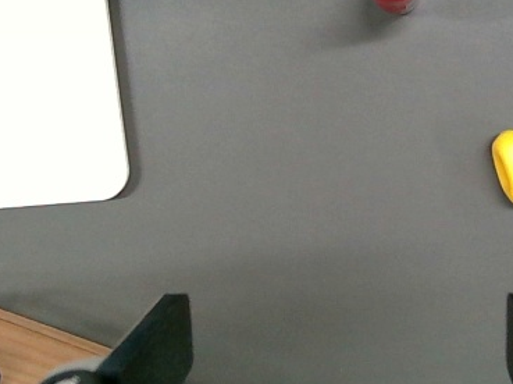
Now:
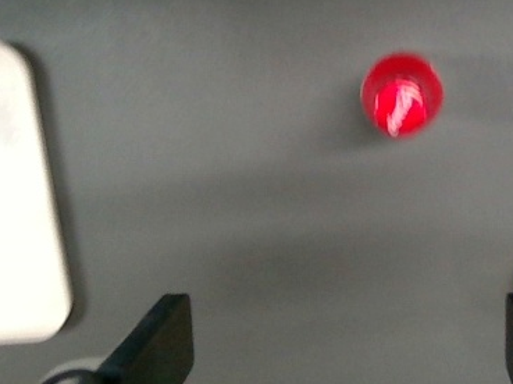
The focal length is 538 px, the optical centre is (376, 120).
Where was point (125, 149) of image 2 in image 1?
[178, 45]
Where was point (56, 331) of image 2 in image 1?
[115, 195]
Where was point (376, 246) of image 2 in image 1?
[375, 122]
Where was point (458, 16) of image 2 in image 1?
out of view
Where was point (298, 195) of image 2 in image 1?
[313, 81]
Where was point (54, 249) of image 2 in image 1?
[118, 128]
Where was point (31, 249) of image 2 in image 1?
[99, 128]
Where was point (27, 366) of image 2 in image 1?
[91, 227]
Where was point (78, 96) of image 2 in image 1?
[142, 3]
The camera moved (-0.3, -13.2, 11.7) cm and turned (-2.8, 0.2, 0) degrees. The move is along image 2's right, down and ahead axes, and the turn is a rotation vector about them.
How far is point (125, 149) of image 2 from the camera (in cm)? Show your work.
In image 1: (178, 45)
Lens distortion: small
Without the rotation = (178, 45) rotated by (2.8, -0.2, 0) degrees = (174, 18)
Shift in y = 18 − 149 = -131 px
Pixels from centre = 18 − 120 = -102 px
Depth = (focal length × move down − pixels from centre × move ahead) ÷ shift = (538 × (-13.2) − (-102) × 11.7) ÷ (-131) = (-7101.6 − (-1193.4)) ÷ (-131) = -5908.2 ÷ (-131) = 45.1 cm
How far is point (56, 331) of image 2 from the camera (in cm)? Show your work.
In image 1: (115, 195)
Lens distortion: small
Without the rotation = (115, 195) rotated by (2.8, -0.2, 0) degrees = (114, 168)
Shift in y = 168 − 331 = -163 px
Pixels from centre = 168 − 120 = 48 px
Depth = (focal length × move down − pixels from centre × move ahead) ÷ shift = (538 × (-13.2) − 48 × 11.7) ÷ (-163) = (-7101.6 − 561.6) ÷ (-163) = -7663.2 ÷ (-163) = 47.0 cm
